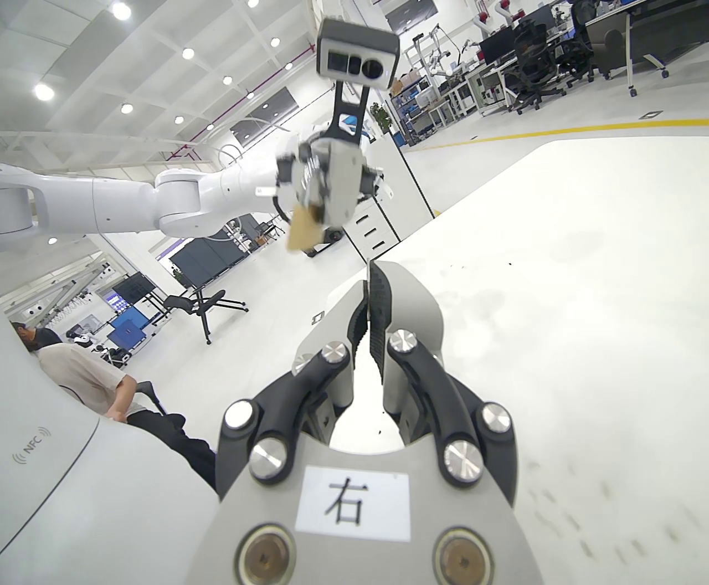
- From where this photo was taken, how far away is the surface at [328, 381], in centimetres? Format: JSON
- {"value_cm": 8.2}
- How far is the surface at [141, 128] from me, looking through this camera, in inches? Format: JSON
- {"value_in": 194.0}
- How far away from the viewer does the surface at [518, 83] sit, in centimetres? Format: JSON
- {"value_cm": 424.6}
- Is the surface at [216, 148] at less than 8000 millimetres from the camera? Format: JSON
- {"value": true}
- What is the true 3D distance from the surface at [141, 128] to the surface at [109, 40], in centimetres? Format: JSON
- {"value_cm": 248.1}
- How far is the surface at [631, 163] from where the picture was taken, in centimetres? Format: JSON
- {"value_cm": 32.6}
